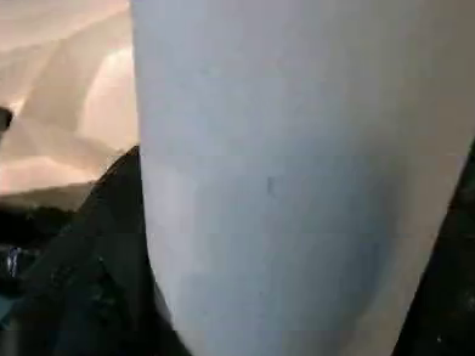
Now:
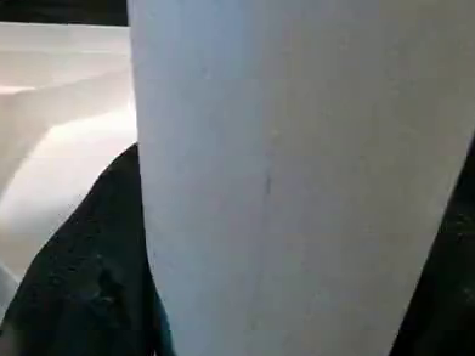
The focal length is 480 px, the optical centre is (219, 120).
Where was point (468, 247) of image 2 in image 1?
on the gripper
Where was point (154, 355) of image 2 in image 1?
on the gripper
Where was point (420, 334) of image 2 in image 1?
on the gripper
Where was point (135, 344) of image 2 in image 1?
on the gripper
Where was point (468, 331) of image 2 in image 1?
on the gripper
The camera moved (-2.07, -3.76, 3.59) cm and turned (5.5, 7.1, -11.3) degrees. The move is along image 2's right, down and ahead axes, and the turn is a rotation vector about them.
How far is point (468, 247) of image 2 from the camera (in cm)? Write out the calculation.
Same point in image 1: it moves with the camera, so can't triangulate
Depth ≈ 6.8 cm
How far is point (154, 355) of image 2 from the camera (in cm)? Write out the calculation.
Same point in image 1: it moves with the camera, so can't triangulate
Depth ≈ 7.7 cm
